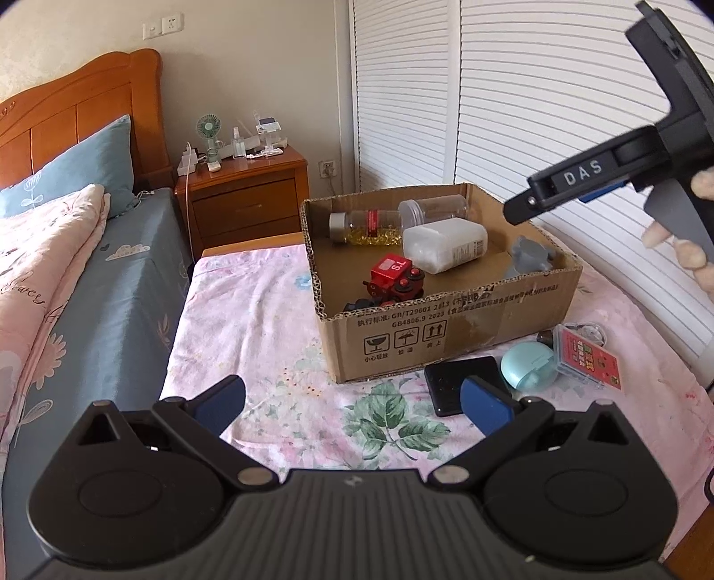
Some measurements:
distance between the bed near (x=89, y=277) and the teal round case near (x=528, y=366):
0.855 m.
further back: the bed near (x=89, y=277) or the black phone near (x=450, y=379):
The bed.
3D dist point (x=445, y=91) to the cardboard box near (x=525, y=308):
0.759 m.
straight-line distance the black phone near (x=450, y=379) to the red card pack near (x=590, y=359):
0.139 m.
the teal round case near (x=528, y=366)-point (x=445, y=91) closer to camera:
The teal round case near (x=528, y=366).
